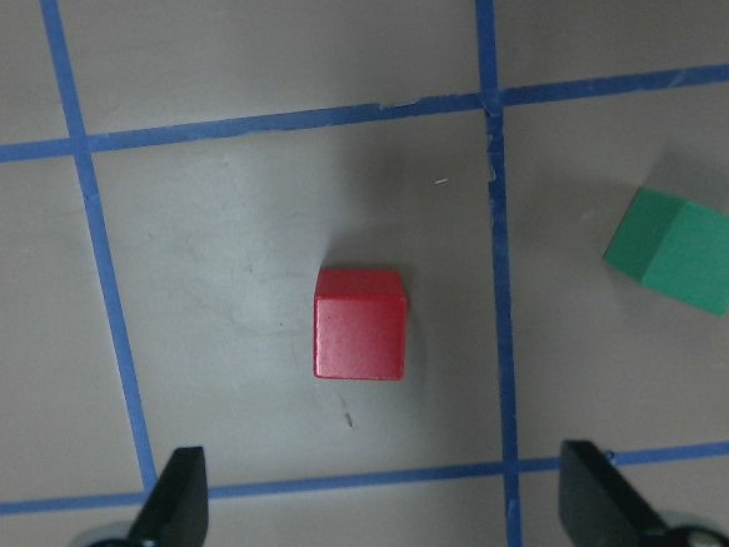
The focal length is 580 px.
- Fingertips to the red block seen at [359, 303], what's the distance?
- 14.7 cm from the fingertips.
